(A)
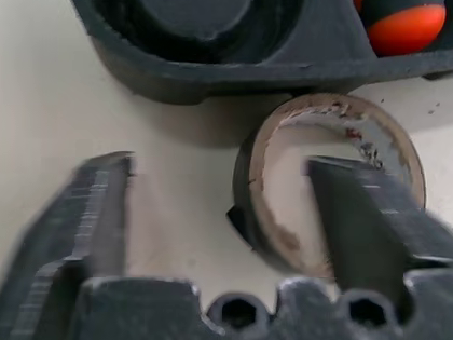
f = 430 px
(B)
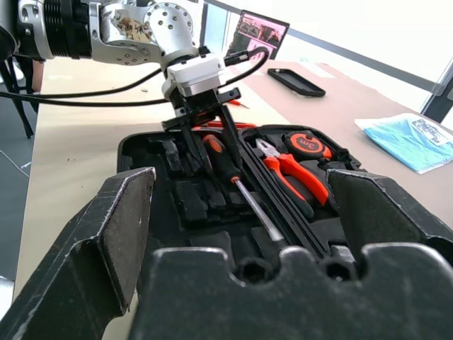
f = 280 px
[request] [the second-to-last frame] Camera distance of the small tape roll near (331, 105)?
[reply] about 11.4 cm
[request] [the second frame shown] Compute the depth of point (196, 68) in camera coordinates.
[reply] about 24.6 cm
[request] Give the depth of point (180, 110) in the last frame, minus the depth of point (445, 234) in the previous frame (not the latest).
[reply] 22.9 cm
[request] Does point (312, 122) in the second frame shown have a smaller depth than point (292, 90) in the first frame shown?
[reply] no
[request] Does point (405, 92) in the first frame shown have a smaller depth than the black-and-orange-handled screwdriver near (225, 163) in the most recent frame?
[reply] yes
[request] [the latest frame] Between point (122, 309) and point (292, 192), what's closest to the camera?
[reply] point (122, 309)
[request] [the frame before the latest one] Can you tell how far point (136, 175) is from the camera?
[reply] about 11.4 cm
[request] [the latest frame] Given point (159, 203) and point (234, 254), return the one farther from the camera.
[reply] point (159, 203)
